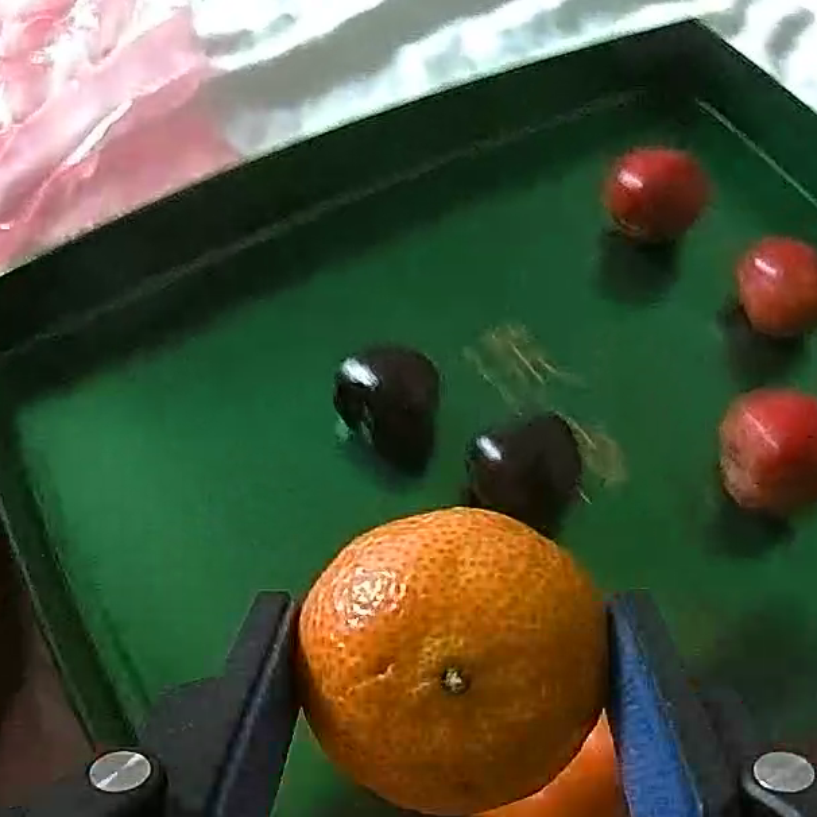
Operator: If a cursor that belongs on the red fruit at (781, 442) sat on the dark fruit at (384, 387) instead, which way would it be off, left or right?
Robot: Left.
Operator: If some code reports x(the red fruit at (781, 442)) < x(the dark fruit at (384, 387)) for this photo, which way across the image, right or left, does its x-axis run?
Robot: Left.
